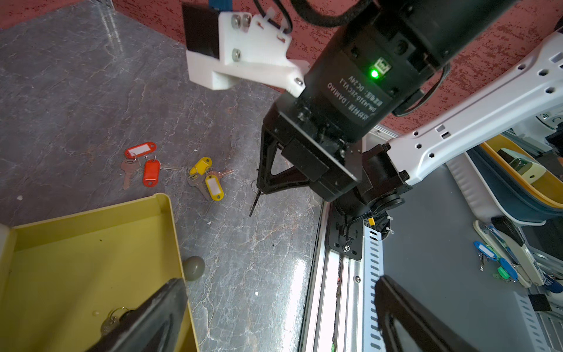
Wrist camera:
Operator: Would the gripper still be short of the open yellow drawer seen at (x=75, y=258) after advancing 0.2 m in the direction it points? Answer yes or no.
Robot: no
Operator: Is the open yellow drawer seen at (x=75, y=258) further left than the gripper is? Answer yes or no.
Robot: yes
